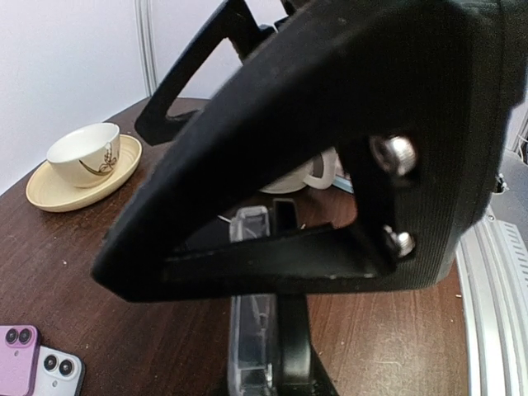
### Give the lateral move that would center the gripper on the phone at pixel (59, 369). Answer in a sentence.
The lateral offset of the phone at pixel (59, 369) from the gripper fingertips is 170 mm left.

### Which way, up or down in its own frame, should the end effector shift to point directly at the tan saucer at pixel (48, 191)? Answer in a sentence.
For pointing at the tan saucer at pixel (48, 191), the required vertical shift in the gripper's frame is down.

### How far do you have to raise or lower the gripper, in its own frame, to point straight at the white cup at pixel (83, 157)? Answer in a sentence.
The up/down offset of the white cup at pixel (83, 157) from the tool axis, in the gripper's frame, is 24 mm up.

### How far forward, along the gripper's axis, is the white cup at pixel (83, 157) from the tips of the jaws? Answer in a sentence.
The forward offset of the white cup at pixel (83, 157) from the gripper's fingertips along the gripper's pointing direction is 224 mm.

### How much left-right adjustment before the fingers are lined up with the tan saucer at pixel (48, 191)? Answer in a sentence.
Compared with the fingertips, the tan saucer sits off to the side by 339 mm left.

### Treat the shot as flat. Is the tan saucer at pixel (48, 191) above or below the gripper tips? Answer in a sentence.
The tan saucer at pixel (48, 191) appears above the gripper tips in the shot.

